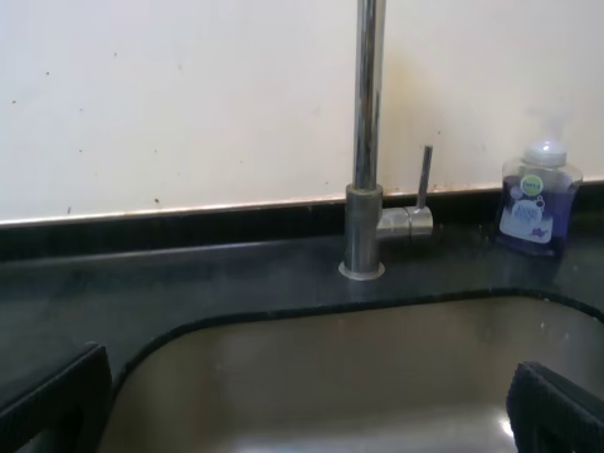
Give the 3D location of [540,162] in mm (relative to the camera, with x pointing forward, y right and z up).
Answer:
(375, 221, 59)

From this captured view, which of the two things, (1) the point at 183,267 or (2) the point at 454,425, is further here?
(1) the point at 183,267

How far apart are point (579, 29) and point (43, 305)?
587 millimetres

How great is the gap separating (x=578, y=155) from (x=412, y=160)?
0.200 meters

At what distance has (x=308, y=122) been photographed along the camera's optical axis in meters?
0.441

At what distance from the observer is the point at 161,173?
0.455 meters

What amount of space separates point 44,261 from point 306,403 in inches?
12.65

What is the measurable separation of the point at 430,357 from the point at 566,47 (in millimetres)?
357

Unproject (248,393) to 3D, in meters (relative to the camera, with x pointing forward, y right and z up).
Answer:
(0.291, -0.038, -0.118)

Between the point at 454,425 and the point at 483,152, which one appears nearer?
the point at 454,425

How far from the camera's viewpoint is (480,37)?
1.346ft

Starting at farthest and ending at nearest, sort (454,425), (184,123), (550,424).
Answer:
1. (184,123)
2. (454,425)
3. (550,424)

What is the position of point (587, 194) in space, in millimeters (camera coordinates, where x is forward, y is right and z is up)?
(455, 323, 36)

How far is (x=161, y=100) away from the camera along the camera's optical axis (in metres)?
0.431

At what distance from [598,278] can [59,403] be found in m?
0.402

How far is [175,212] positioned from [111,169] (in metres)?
0.085

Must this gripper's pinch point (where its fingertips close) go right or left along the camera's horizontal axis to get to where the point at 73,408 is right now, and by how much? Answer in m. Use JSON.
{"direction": "left", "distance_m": 0.049}

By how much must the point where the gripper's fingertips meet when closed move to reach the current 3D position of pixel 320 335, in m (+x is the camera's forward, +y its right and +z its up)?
(0.217, 0.011, -0.054)

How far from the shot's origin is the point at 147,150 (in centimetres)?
44.7

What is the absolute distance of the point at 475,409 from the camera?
284mm

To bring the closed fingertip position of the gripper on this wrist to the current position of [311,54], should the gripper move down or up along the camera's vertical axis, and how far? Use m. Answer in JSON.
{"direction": "up", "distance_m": 0.202}

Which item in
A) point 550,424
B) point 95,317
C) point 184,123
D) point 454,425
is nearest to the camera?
point 550,424

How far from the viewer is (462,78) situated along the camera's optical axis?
0.425m

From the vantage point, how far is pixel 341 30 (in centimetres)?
40.5

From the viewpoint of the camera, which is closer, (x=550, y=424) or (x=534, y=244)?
(x=550, y=424)

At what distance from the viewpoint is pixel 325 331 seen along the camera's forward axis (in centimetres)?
31.7

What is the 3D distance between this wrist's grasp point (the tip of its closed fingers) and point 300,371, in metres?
0.215
